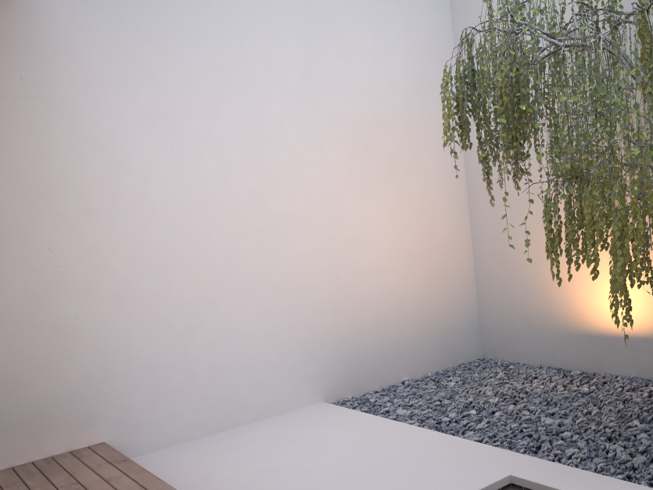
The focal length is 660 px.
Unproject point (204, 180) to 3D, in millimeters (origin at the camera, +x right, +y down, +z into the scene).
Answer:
(-703, -380, 4468)

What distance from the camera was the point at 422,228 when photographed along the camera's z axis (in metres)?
5.22

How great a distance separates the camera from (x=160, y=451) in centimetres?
425

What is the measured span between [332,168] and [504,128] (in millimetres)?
2116

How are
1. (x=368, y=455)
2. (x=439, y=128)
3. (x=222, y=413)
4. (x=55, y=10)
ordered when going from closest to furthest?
1. (x=368, y=455)
2. (x=55, y=10)
3. (x=222, y=413)
4. (x=439, y=128)

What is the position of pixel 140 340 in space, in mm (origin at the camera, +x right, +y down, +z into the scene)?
(-1008, 562, 4260)

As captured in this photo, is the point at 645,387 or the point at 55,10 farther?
the point at 55,10

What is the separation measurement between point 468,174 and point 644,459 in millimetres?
3152

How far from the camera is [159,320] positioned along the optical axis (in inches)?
170

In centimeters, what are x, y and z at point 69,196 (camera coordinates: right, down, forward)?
(-130, -24, 414)

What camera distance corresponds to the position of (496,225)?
5.17 m

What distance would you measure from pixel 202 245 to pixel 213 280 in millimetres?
225

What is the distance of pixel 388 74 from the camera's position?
16.8ft

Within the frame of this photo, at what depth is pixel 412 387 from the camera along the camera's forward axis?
16.1 feet

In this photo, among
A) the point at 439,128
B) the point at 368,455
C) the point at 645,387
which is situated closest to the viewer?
the point at 368,455

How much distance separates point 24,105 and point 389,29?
2.36m

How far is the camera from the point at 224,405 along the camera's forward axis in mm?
4458

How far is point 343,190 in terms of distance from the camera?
4.91 m

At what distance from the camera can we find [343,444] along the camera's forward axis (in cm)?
372

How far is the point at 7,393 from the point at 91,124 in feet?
4.80

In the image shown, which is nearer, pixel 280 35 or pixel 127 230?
pixel 127 230

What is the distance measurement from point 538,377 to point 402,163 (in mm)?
1935
